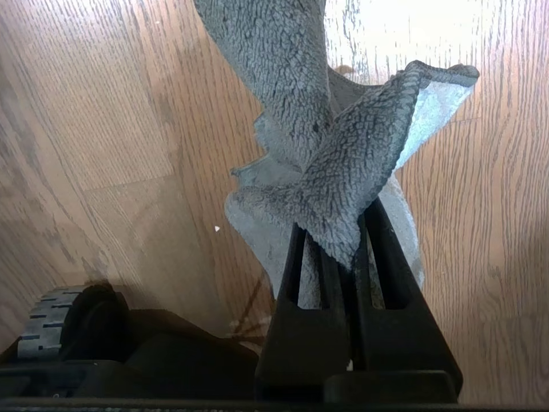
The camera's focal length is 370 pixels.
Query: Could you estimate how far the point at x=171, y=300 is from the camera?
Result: 55.1 centimetres
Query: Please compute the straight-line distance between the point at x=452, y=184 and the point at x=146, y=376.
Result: 41.9 centimetres
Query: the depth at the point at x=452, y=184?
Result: 45.3 centimetres
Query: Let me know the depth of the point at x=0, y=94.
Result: 45.0 centimetres
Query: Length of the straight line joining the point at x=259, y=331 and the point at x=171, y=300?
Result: 13.8 centimetres
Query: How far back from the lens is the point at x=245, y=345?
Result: 57.2 centimetres
